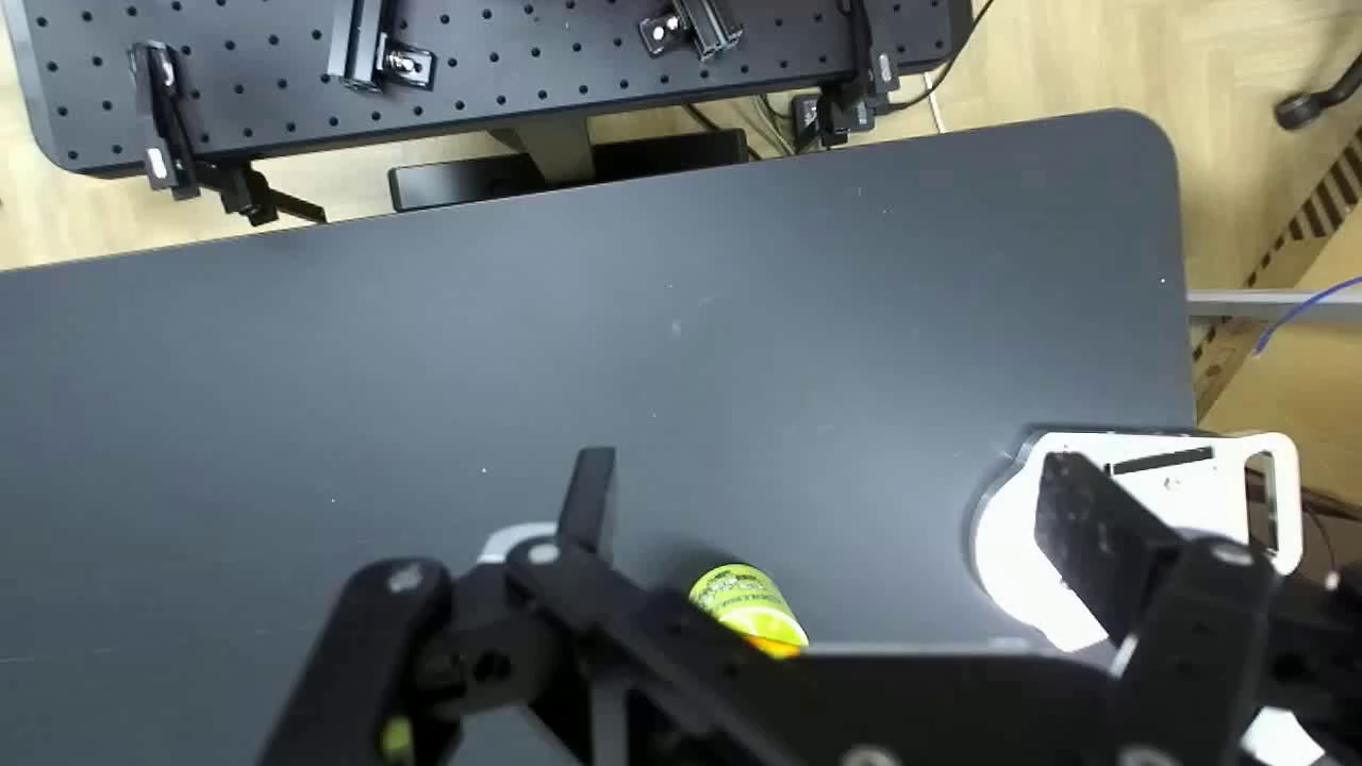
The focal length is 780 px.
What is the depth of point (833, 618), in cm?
67.1
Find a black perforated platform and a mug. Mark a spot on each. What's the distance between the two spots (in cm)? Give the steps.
Black perforated platform: at (511, 63), depth ≈ 55.8 cm
Mug: at (743, 595), depth ≈ 57.2 cm
Difference in the image plane ≈ 41.9 cm
Depth difference = 57.2 − 55.8 = 1.4 cm
Straight-line distance = √(difference in the image plane² + depth difference²) = √(41.9² + 1.4²) = 41.9 cm
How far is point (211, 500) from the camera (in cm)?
61.1
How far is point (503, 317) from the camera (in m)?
0.613
